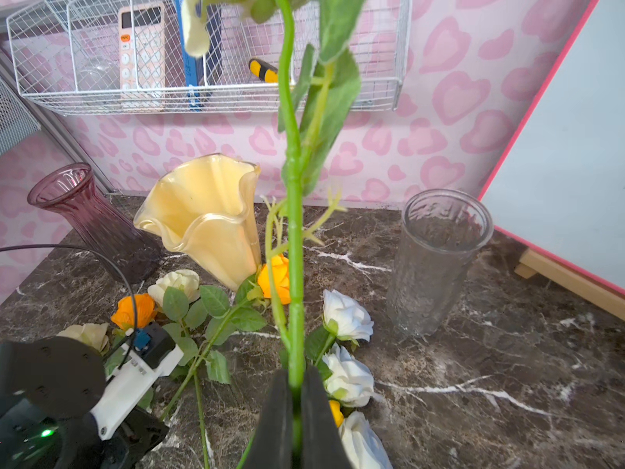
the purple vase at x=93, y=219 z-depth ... 40.9 cm
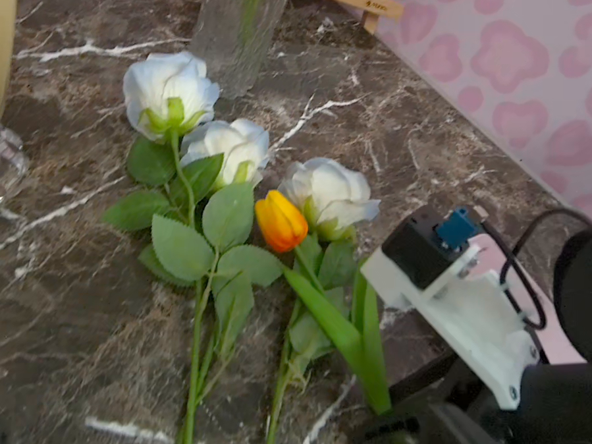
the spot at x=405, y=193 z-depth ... 48.2 cm
